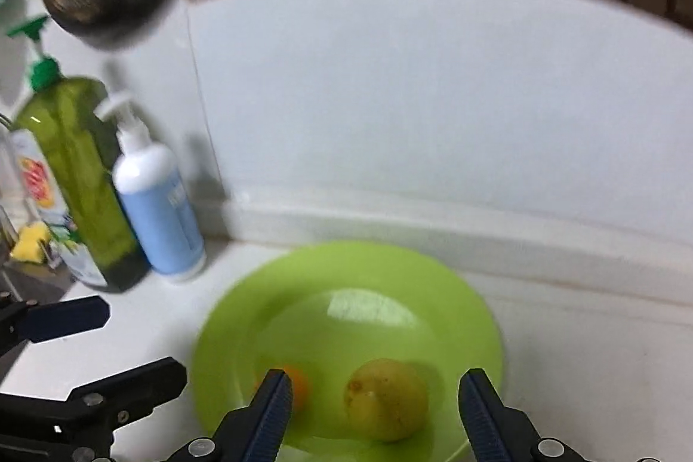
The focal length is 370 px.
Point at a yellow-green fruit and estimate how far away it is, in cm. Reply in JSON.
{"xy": [387, 398], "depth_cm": 18.6}
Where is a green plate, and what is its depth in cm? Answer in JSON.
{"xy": [359, 271], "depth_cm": 31.3}
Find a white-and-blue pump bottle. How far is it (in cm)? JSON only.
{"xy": [158, 213], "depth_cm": 27.0}
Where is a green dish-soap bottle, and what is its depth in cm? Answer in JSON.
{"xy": [78, 175], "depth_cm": 23.2}
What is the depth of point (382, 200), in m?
0.318
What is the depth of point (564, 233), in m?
0.287
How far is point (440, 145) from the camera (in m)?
0.273
